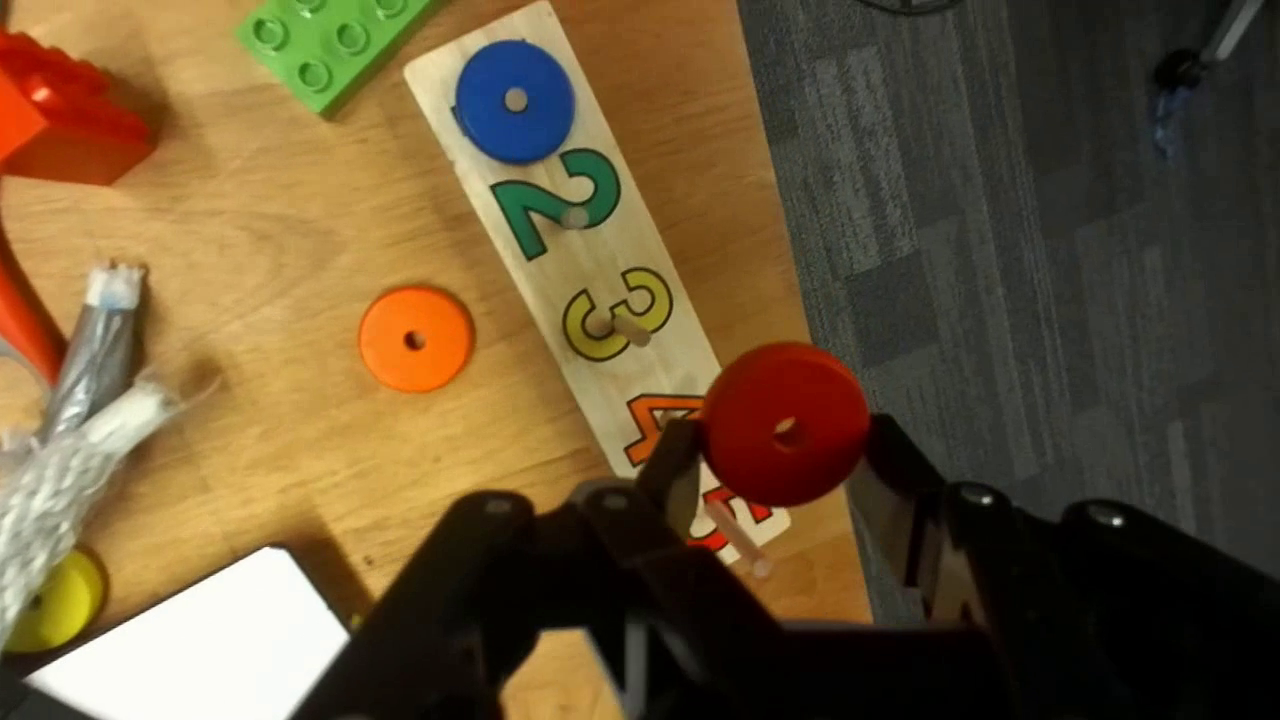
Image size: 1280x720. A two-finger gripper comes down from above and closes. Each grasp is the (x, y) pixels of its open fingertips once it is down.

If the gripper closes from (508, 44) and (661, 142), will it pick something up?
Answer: No

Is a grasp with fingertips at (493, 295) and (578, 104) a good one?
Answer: No

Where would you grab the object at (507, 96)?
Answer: [[430, 53], [591, 156]]

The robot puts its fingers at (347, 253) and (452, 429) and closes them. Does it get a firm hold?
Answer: Yes

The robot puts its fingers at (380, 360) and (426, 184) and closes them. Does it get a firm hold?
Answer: No

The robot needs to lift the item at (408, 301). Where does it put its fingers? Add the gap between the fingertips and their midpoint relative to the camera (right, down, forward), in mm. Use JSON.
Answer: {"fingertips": [[334, 300], [498, 371]], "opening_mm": 61, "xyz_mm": [-79, -9, 259]}

